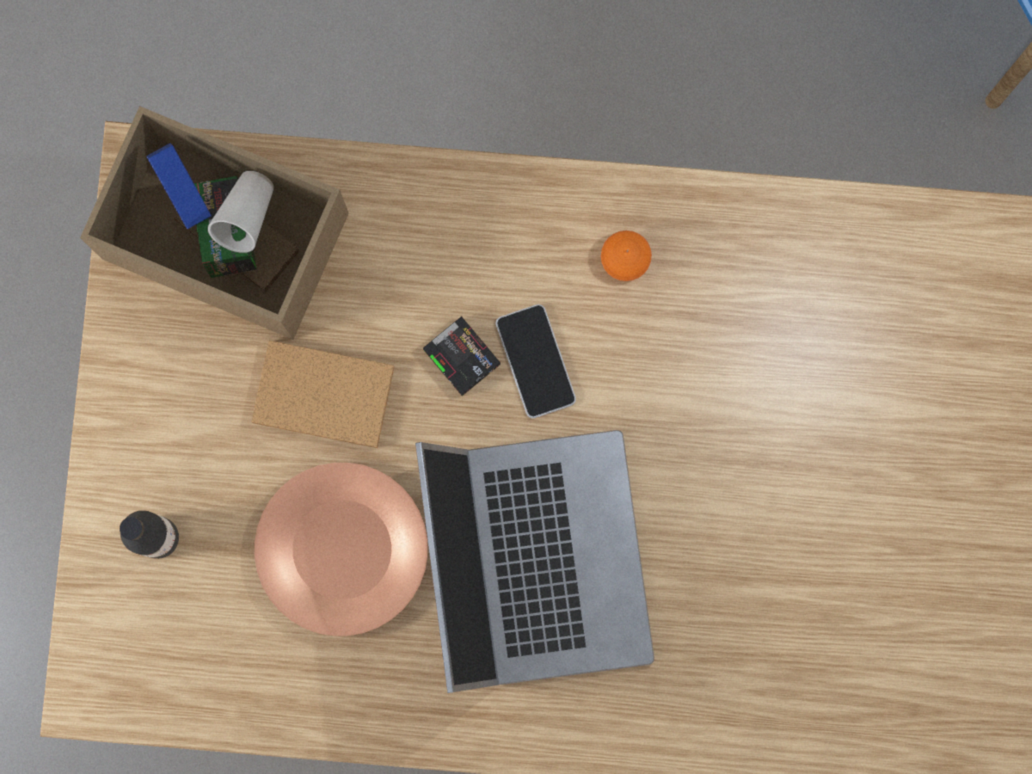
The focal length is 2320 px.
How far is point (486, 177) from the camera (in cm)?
334.8
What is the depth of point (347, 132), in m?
4.01
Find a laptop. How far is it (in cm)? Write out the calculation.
Location: (534, 559)
Edge pixels: (520, 443), (551, 677)
Size in the image = √((551 − 520)² + (677 − 443)²) = 236 px
Physical size ≈ 33.2 cm
Distance = focal length × physical size ÷ size in the image = 2320 × 33.2 ÷ 236 = 326.4 cm
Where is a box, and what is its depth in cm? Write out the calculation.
Location: (322, 394)
Edge pixels: (261, 381), (386, 406)
Size in the image = √((386 − 261)² + (406 − 381)²) = 127 px
Physical size ≈ 18.1 cm
Distance = focal length × physical size ÷ size in the image = 2320 × 18.1 ÷ 127 = 330.6 cm
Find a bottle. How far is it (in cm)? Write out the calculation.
Location: (149, 534)
Edge pixels: (140, 554), (156, 514)
Size in the image = √((156 − 140)² + (554 − 514)²) = 43 px
Physical size ≈ 5.8 cm
Distance = focal length × physical size ÷ size in the image = 2320 × 5.8 ÷ 43 = 312.9 cm
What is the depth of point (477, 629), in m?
3.20
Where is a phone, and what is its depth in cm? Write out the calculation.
Location: (536, 361)
Edge pixels: (518, 310), (553, 411)
Size in the image = √((553 − 518)² + (411 − 310)²) = 107 px
Physical size ≈ 15.3 cm
Distance = focal length × physical size ÷ size in the image = 2320 × 15.3 ÷ 107 = 331.7 cm
